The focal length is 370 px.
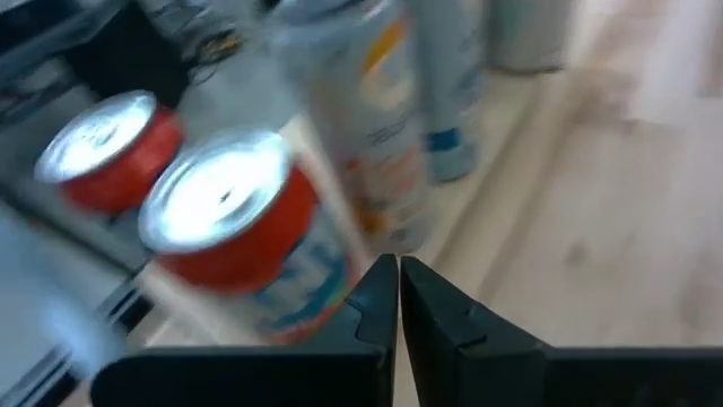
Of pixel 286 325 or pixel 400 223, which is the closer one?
pixel 286 325

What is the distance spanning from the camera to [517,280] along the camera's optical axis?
255 mm

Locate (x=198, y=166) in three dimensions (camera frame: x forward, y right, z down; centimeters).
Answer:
(13.7, -6.2, -1.5)

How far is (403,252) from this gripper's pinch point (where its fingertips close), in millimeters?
124

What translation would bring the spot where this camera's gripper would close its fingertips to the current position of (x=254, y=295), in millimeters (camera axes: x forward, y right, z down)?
(23, -50, 13)

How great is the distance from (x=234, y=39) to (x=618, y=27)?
2.793m

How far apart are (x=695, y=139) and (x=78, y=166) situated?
41.7cm

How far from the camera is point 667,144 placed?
11.64 inches

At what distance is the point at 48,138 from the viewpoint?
2.238 metres

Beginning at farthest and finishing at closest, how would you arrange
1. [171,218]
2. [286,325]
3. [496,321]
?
[286,325] → [171,218] → [496,321]

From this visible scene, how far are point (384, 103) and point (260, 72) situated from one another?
235.6cm

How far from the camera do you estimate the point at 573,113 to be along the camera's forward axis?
1.114 ft

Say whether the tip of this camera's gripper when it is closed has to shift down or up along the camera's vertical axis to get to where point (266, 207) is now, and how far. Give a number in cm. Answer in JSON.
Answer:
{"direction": "up", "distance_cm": 1.9}

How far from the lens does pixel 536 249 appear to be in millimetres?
266

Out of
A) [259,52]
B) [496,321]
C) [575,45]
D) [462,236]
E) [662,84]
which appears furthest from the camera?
[259,52]

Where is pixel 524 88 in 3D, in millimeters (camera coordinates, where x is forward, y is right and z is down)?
(309, 136, -100)

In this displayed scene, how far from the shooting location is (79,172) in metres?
0.159

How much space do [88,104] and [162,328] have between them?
9.049 ft

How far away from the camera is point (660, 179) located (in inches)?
10.93

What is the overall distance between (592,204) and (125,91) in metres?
2.203

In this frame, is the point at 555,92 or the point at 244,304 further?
the point at 555,92

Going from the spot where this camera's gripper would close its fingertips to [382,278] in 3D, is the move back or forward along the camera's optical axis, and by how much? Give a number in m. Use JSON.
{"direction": "back", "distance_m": 0.023}

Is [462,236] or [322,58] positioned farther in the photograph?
[462,236]

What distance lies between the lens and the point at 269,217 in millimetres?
118

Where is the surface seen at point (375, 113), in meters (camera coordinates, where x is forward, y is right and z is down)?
(0.151, 0.004, -0.038)

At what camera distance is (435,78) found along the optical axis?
0.644ft

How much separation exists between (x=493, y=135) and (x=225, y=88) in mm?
2294
